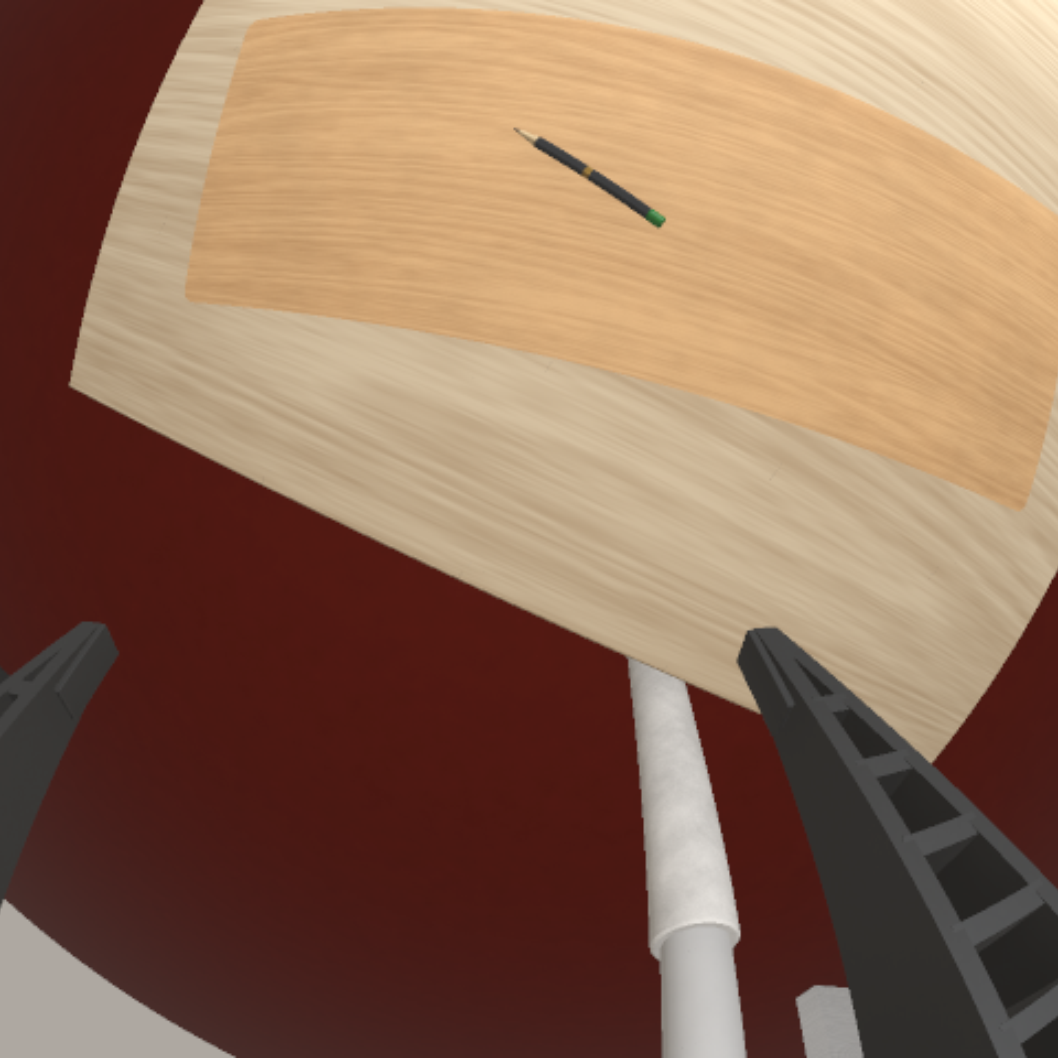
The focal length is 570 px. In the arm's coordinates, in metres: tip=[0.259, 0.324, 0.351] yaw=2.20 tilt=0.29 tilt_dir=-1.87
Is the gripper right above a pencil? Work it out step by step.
Pencil: at (594, 177)
Spot straight below the gripper: (539, 433)
Gap right in the image ≈ 0.032 m
Gap up in the image ≈ 0.153 m
Image right, in the arm's axes = (cos(yaw), sin(yaw)) = (cos(2.20), sin(2.20)) = (-0.589, 0.808)
Image up, in the arm's axes = (-sin(yaw), cos(yaw)) = (-0.808, -0.589)
Move = gap right × image right + gap up × image up = 0.032 × (-0.589, 0.808) + 0.153 × (-0.808, -0.589) = (-0.142, -0.064) m
Target = tip + move = (0.259, 0.324) + (-0.142, -0.064) = (0.117, 0.260) m
Distance to move = √((-0.142)² + (-0.064)²) = 0.156 m
Lined up (within 0.02 m)? 0.156 ≥ 0.02, so no
